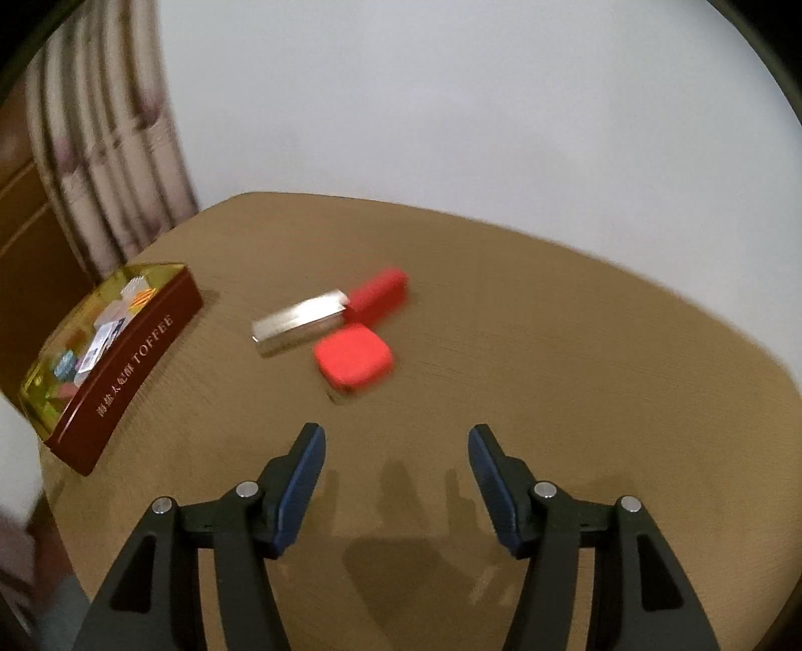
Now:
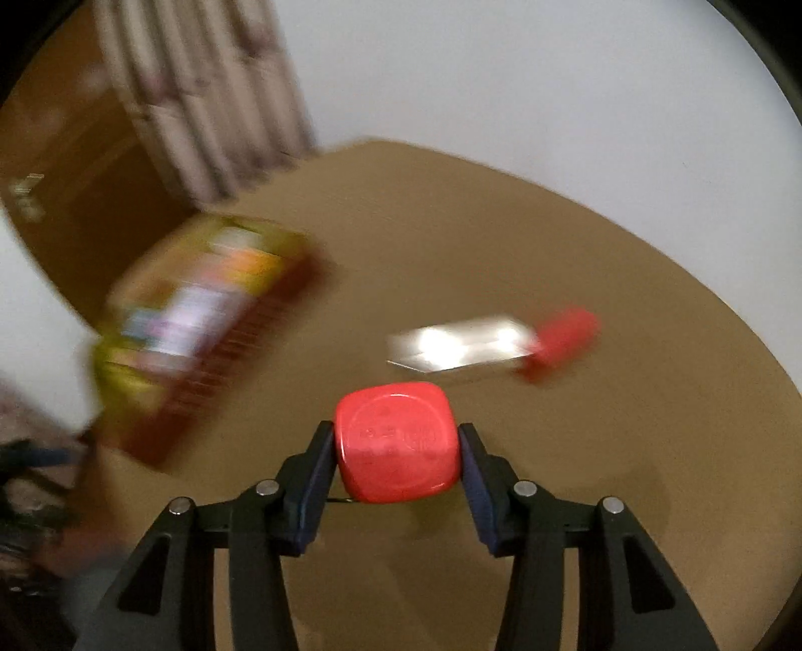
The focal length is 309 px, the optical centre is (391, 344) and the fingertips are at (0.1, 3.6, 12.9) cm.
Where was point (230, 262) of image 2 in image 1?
[127, 299]
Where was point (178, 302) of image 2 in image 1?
[91, 339]
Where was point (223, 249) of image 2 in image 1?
[121, 293]
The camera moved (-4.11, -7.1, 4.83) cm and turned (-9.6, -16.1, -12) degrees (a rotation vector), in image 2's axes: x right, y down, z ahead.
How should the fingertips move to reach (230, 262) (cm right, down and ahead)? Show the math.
Same point in image 1: (127, 299)
Lens distortion: too large to triangulate
Depth ≈ 25.1 cm
Right of the camera ≈ -14.9 cm
Down from the camera ≈ -7.6 cm
From the fingertips = (right, down, depth) - fingertips = (-14.9, -7.6, 25.1) - (0.1, 3.6, 12.9) = (-15.0, -11.2, 12.2) cm
If I closed now, would that point be between the fingertips? no
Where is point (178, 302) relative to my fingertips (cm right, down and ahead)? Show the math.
Same point in image 1: (91, 339)
Lens distortion: too large to triangulate
Depth ≈ 23.6 cm
Right of the camera ≈ -19.9 cm
Down from the camera ≈ -4.0 cm
From the fingertips = (right, down, depth) - fingertips = (-19.9, -4.0, 23.6) - (0.1, 3.6, 12.9) = (-20.0, -7.6, 10.7) cm
If I closed now, would that point be between the fingertips? no
